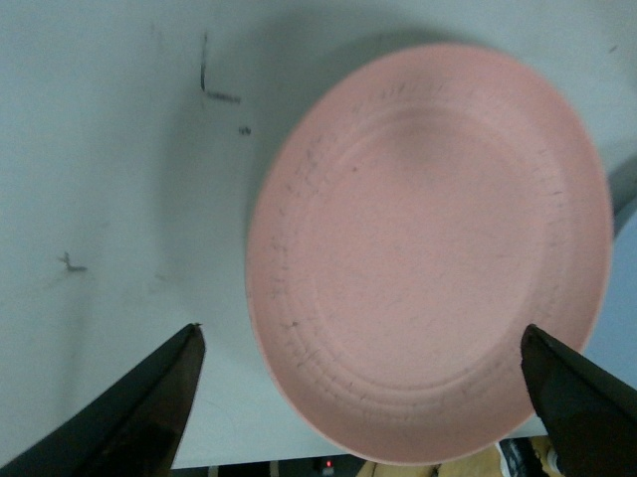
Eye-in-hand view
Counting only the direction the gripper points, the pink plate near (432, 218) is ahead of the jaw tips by 13 cm.
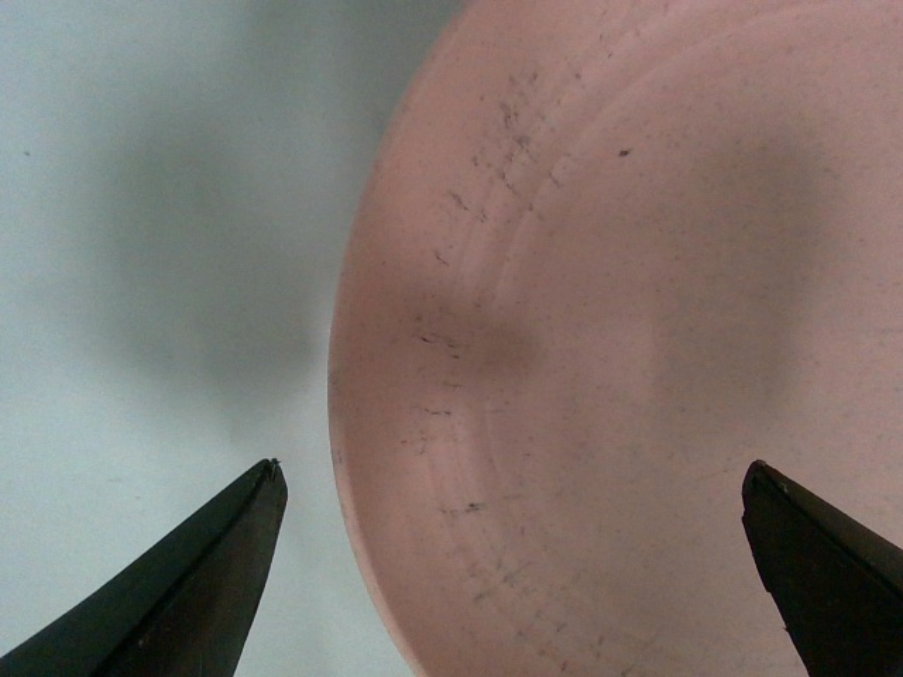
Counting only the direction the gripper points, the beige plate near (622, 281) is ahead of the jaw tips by 4 cm.
